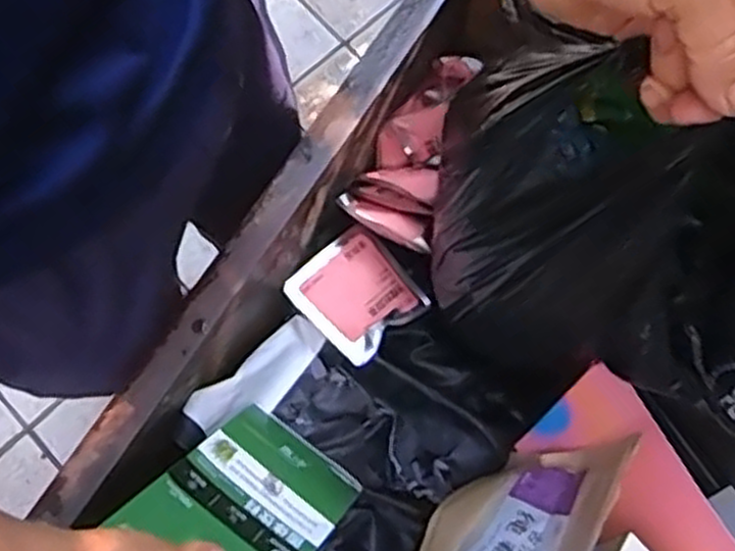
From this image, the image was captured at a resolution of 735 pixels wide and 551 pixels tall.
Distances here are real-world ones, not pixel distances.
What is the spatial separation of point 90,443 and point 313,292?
0.811 ft

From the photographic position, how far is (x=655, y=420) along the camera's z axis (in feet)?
1.673

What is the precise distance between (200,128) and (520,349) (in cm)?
42.3

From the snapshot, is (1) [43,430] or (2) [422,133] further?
(1) [43,430]

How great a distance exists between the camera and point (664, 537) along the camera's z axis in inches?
19.84

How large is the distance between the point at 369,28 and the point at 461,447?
97.6cm

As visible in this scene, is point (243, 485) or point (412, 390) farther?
point (412, 390)

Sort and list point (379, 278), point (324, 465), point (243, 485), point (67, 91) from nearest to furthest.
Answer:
point (67, 91) < point (243, 485) < point (324, 465) < point (379, 278)

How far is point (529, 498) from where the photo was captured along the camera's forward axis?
58.0 cm

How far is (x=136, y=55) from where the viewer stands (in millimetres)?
338

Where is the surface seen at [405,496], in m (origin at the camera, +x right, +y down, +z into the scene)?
(0.034, 0.196, 0.693)

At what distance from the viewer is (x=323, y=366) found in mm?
726

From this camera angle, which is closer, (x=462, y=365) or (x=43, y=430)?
(x=462, y=365)

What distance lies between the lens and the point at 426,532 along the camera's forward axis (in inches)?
26.10

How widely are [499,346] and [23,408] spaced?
0.828 metres

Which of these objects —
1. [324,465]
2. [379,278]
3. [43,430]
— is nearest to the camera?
[324,465]

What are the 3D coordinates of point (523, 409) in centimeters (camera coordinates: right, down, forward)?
(14.1, 12.2, 71.4)

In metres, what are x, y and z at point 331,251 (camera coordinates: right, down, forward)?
(-0.034, -0.022, 0.731)

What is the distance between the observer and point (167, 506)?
55.6cm

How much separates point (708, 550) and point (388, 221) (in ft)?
1.189

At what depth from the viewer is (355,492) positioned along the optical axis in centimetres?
66.0

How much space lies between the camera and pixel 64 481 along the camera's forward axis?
533 mm

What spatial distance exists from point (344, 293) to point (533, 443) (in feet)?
0.694
